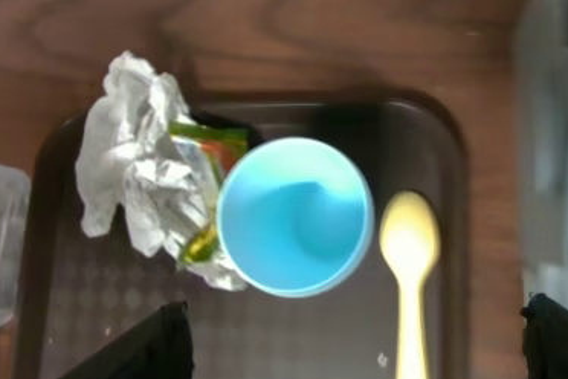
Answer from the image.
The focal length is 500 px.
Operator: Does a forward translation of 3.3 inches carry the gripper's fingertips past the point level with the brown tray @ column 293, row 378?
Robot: no
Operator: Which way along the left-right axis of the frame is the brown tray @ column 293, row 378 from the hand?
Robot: left
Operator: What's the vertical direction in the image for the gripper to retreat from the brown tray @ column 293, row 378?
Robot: up
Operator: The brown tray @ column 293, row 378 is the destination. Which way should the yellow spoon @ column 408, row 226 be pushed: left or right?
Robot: left
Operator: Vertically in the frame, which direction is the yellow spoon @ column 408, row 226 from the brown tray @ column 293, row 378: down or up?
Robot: up
